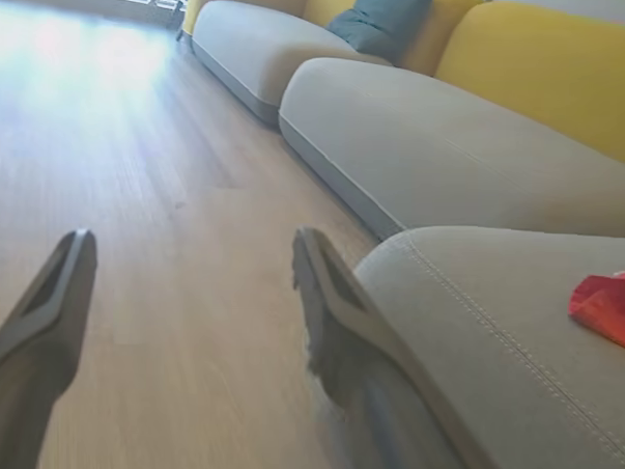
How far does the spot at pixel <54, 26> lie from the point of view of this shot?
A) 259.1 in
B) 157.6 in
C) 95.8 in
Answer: C)
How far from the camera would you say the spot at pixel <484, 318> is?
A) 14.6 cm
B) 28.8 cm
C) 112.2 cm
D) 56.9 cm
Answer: D)
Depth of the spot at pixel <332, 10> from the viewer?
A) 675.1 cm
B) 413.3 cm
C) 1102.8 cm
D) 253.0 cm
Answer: D)
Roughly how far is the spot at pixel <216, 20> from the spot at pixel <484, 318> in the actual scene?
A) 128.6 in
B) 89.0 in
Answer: B)
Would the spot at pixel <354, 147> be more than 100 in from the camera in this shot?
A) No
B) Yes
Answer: A)
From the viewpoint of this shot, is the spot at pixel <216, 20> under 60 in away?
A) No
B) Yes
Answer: A)
